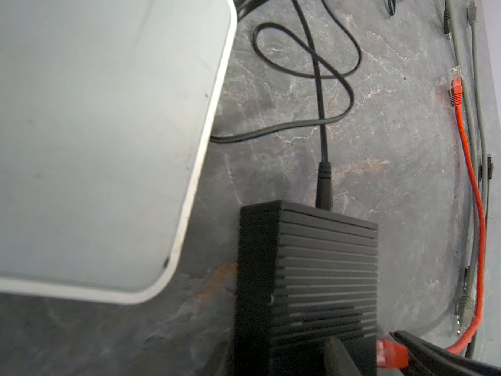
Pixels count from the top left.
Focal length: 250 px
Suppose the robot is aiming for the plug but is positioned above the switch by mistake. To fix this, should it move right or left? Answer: right
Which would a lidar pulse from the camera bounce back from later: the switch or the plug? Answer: the plug
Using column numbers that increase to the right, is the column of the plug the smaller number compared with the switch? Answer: no
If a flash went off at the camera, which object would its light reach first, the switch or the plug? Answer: the switch
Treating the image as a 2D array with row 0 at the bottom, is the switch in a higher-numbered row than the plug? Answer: yes
